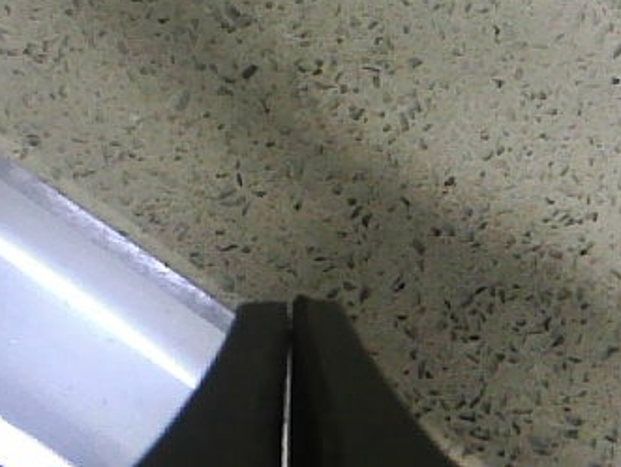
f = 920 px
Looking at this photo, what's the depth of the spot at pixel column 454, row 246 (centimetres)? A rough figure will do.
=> It's roughly 18 cm from the lens.
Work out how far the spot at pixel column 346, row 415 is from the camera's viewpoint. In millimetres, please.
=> Approximately 87 mm.
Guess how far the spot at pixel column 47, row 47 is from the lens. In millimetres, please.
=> Depth: 181 mm.
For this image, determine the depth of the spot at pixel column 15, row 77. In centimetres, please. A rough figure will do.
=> Somewhere near 18 cm.
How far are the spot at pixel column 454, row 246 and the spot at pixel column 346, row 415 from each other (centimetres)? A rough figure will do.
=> Just about 10 cm.
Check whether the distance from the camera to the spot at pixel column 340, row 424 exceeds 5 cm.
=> yes
